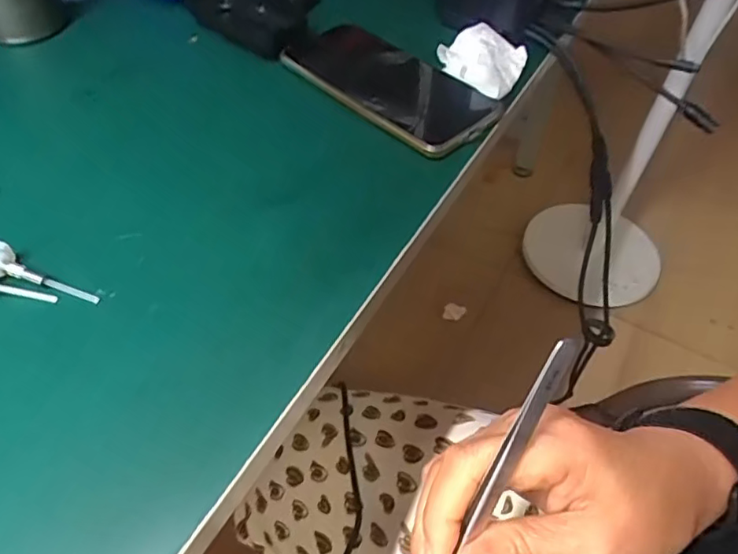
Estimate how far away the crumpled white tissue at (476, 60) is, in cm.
42.0
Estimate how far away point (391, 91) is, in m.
0.405
